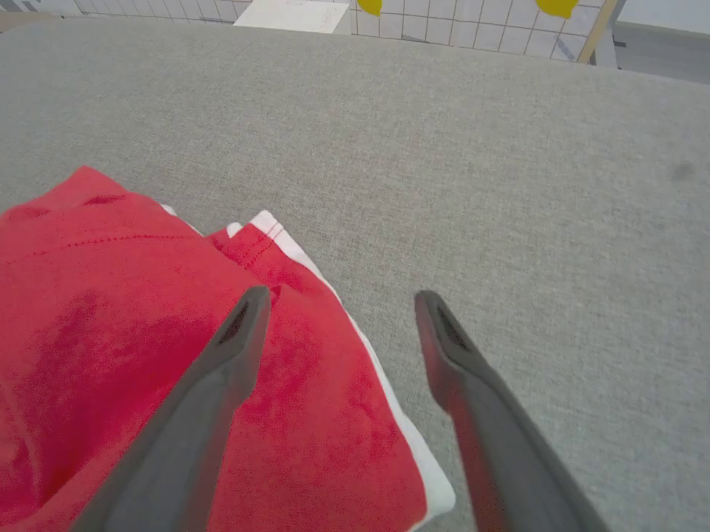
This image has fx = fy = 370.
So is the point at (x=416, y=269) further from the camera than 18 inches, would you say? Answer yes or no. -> No.
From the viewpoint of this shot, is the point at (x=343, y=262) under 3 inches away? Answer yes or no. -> No.
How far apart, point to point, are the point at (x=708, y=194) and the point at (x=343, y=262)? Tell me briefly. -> 8.0 inches or so.
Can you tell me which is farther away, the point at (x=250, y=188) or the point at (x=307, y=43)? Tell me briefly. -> I'd go with the point at (x=307, y=43).
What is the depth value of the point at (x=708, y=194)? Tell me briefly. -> The depth is 8.1 inches.
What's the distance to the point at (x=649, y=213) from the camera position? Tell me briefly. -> Approximately 8.0 inches.
